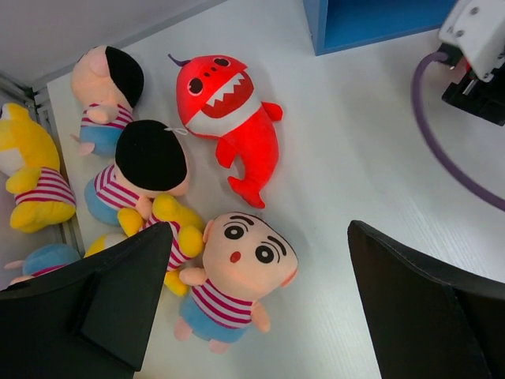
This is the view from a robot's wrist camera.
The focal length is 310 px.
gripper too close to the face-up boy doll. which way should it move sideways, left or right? right
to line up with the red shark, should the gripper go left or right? left
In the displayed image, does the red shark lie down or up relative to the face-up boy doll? up
